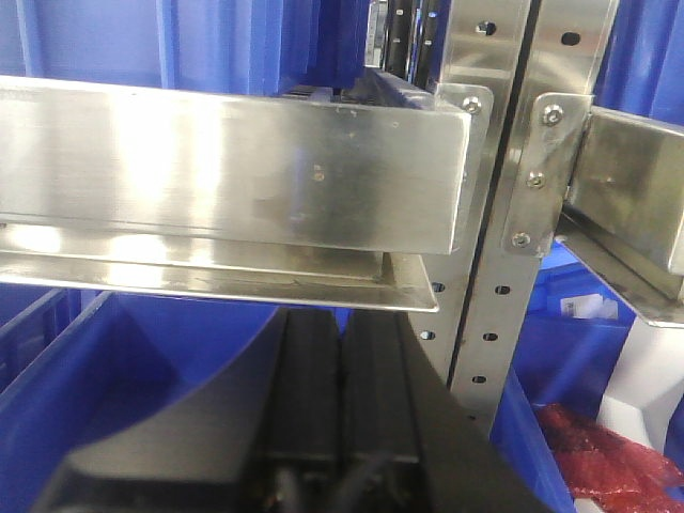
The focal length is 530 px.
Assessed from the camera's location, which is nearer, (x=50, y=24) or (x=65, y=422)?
(x=50, y=24)

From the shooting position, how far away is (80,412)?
0.755 metres

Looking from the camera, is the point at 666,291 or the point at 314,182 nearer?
the point at 314,182

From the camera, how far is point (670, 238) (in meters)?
0.278

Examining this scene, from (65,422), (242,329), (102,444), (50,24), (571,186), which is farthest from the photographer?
(242,329)

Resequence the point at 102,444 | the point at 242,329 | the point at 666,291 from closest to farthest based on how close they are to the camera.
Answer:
1. the point at 102,444
2. the point at 666,291
3. the point at 242,329

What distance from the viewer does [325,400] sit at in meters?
0.083

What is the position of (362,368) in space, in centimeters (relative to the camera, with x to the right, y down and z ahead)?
(0.6, 2.3, 8.9)

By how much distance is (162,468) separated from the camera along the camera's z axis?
6.0 cm

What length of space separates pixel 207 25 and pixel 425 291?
163mm

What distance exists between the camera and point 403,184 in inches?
9.72

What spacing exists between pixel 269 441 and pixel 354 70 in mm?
566

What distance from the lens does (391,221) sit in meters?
0.253

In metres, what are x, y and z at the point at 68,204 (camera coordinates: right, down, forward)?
(-0.121, -0.014, 0.247)

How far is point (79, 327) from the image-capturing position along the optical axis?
760 mm

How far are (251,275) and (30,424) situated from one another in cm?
48.7

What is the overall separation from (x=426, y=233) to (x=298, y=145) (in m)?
0.074

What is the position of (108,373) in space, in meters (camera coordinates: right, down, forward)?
(-0.362, 0.229, 0.871)

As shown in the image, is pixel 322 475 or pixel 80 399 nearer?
pixel 322 475

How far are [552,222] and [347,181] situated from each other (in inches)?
8.57

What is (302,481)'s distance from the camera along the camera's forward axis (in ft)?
0.225

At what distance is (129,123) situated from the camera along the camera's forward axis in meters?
0.235

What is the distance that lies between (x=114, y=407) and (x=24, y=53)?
0.748 metres
